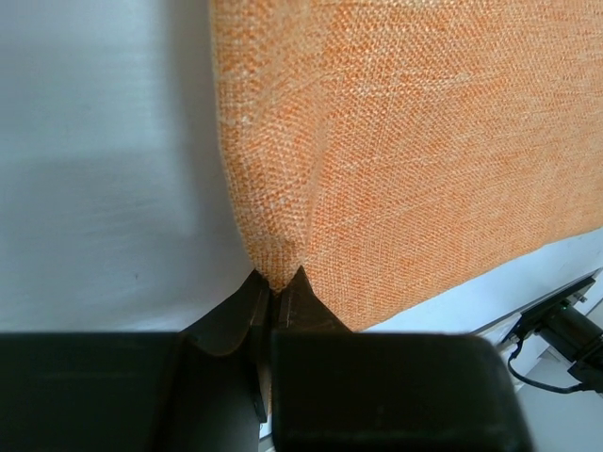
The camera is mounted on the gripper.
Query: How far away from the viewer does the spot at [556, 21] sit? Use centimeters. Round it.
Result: The spot at [556, 21] sits about 16 centimeters away.
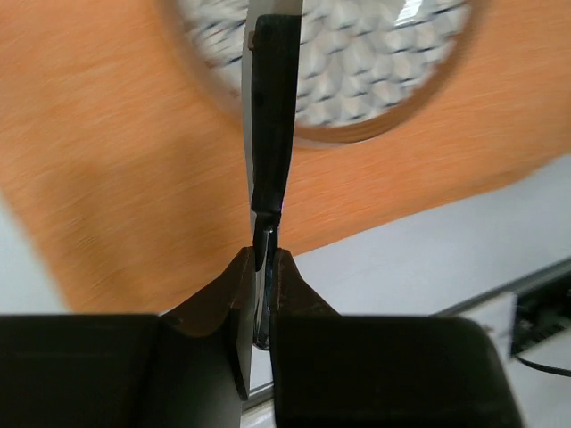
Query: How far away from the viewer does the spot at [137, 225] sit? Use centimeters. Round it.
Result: The spot at [137, 225] sits about 24 centimeters away.
